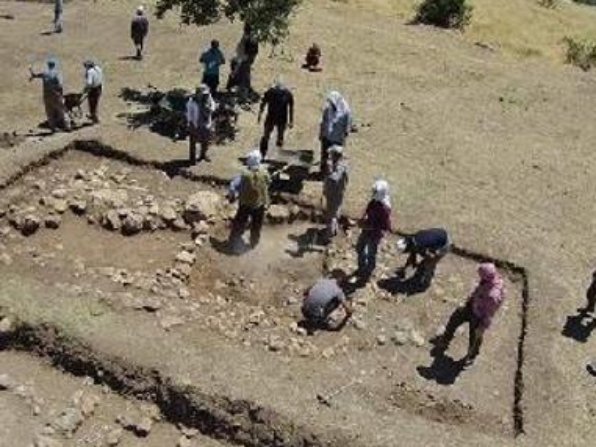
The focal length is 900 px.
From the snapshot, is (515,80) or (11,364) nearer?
(11,364)

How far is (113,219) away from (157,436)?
5838 millimetres

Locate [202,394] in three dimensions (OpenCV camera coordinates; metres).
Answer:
(-1.50, 2.71, 14.25)

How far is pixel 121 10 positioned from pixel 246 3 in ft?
44.0

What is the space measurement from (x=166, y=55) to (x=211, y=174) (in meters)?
10.6

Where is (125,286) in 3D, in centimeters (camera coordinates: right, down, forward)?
(-317, 117, 1672)

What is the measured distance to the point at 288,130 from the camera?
24438mm

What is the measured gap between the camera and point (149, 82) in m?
27.2

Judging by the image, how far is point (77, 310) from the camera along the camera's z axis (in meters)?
15.7

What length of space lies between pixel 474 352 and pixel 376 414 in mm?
2638

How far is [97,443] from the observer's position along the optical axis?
13.8 m

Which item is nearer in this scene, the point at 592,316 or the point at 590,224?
the point at 592,316

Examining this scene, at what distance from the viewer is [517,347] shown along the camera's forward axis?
1659 cm

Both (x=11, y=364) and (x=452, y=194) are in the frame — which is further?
(x=452, y=194)

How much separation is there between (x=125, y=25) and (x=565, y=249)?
19984 mm

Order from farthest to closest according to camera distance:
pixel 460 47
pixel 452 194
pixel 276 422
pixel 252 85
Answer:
pixel 460 47
pixel 252 85
pixel 452 194
pixel 276 422

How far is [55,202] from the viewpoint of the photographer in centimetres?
1899

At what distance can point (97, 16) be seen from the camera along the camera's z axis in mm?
34905

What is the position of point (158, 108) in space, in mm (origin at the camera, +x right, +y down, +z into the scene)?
(-3533, -2926, 23017)

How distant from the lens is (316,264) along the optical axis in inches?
709

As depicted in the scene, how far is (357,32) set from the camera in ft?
116

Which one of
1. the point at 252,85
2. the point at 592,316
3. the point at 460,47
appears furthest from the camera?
the point at 460,47

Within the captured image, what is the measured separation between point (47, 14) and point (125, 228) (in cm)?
1983
